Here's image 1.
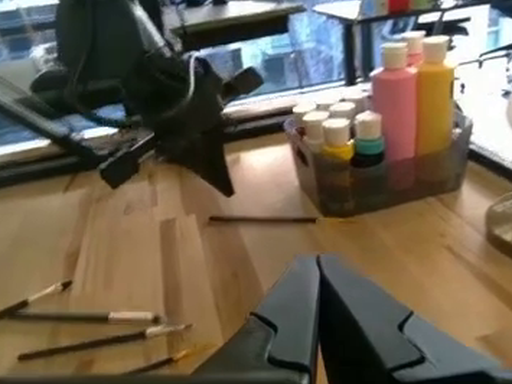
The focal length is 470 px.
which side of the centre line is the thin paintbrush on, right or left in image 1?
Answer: left
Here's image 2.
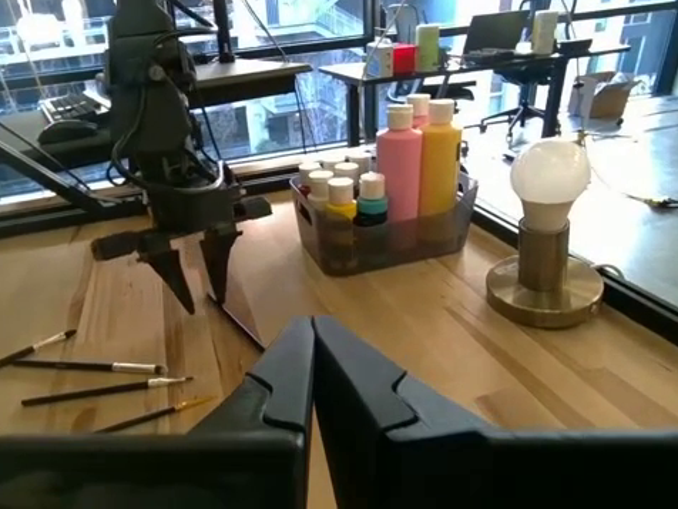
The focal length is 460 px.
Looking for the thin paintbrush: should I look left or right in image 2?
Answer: left
